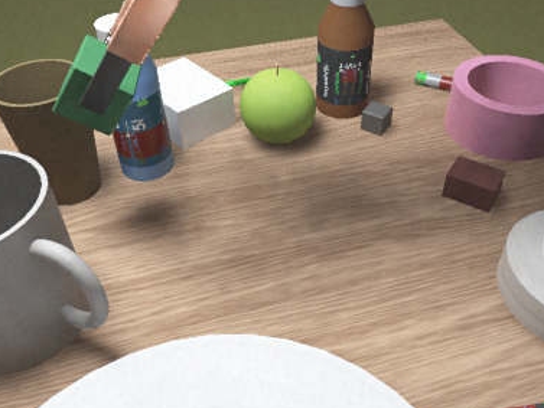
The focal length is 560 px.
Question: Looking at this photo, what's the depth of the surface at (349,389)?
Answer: 0.314 meters

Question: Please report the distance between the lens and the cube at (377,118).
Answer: 0.499 meters

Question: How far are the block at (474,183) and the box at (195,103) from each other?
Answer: 0.239 meters

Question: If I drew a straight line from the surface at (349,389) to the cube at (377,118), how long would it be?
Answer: 0.263 meters

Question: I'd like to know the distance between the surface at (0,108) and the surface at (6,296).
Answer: 0.145 meters

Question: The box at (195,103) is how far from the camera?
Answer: 0.484 meters

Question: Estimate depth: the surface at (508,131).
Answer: 0.459 meters

